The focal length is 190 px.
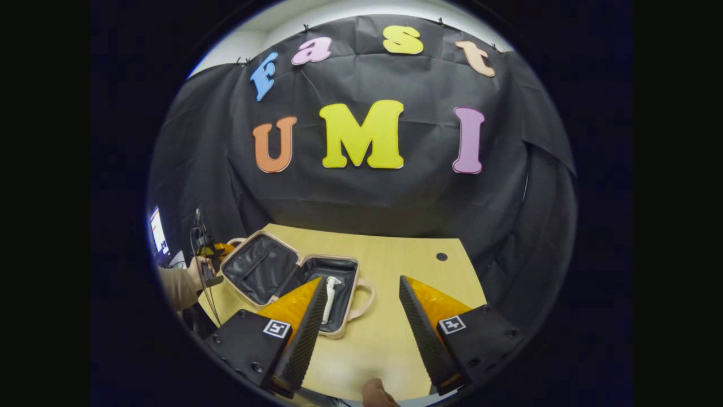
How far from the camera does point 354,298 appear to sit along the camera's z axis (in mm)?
566

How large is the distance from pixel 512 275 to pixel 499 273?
0.105 meters

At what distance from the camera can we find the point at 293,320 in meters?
0.089

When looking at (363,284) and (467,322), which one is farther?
(363,284)

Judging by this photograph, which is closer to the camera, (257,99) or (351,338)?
(351,338)

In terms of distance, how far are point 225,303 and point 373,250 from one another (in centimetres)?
67.8

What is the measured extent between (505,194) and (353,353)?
936 millimetres

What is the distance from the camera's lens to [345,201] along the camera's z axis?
2.786 feet

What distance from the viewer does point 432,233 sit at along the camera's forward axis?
0.845 meters

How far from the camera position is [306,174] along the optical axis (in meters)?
0.826

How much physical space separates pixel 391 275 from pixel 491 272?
2.475 ft

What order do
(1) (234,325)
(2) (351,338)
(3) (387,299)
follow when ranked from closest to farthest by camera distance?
(1) (234,325)
(2) (351,338)
(3) (387,299)

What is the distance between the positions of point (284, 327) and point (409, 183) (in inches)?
29.44

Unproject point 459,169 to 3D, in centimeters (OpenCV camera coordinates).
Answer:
(41.3, -23.9, 65.6)

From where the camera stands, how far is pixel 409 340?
0.415 meters

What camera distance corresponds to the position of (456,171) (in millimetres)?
663

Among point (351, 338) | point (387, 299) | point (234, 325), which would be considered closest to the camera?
point (234, 325)

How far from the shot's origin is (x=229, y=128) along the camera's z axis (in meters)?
0.786

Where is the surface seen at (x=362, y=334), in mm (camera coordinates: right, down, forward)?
(11, 381, 449)

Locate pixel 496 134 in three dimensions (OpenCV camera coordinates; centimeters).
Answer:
(58.2, -41.4, 54.2)

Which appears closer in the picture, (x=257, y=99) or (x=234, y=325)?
(x=234, y=325)

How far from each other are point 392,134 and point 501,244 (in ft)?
2.795

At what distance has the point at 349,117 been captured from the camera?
2.140 ft
